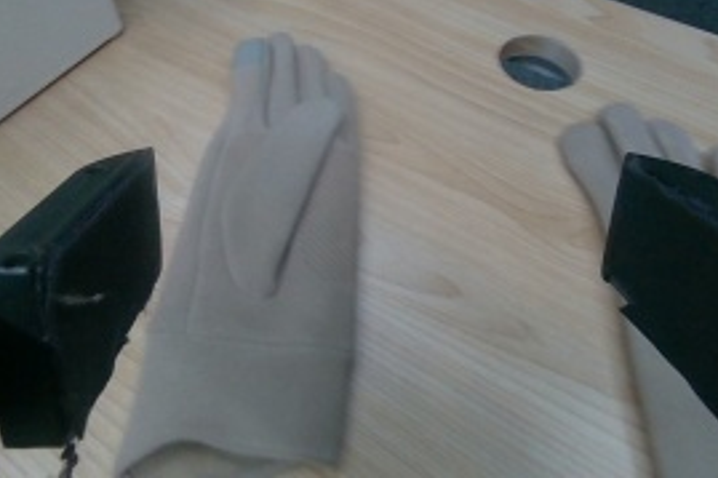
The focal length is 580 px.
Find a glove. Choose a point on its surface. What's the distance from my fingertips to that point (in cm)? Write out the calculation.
Where the fingertips would meet: at (370, 191), depth ≈ 11.2 cm
Glove: at (241, 401), depth ≈ 23.5 cm
Ahead = object depth - fingertip depth = 23.5 - 11.2 = 12.3 cm
Right of the fingertips ≈ -4.3 cm
Down from the fingertips ≈ 9.3 cm
Straight-line distance = √(ahead² + right² + down²) = √(12.3² + (-4.3)² + 9.3²) = 16.0 cm
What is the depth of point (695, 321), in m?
0.074
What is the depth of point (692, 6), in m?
1.344
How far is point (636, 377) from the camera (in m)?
0.235
